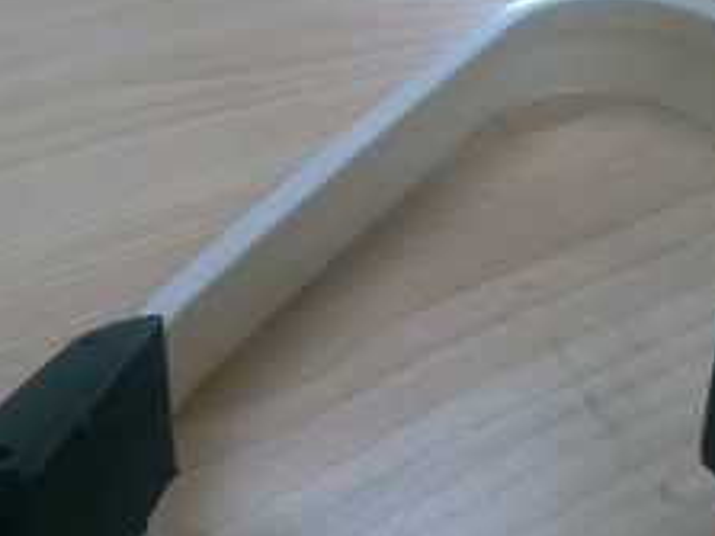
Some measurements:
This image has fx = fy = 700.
Input: How long would a straight line from pixel [623, 431] to pixel [399, 133] be?
(A) 0.079 m
(B) 0.055 m
(C) 0.038 m
(D) 0.113 m
Output: (A)
Input: Length of the straight line joining pixel [299, 515] and pixel [591, 450]?
(A) 0.399 m
(B) 0.211 m
(C) 0.059 m
(D) 0.112 m
Output: (C)
Input: What depth would a depth sensor at the camera report for pixel [623, 431]?
(A) 0.250 m
(B) 0.043 m
(C) 0.139 m
(D) 0.077 m
Output: (C)
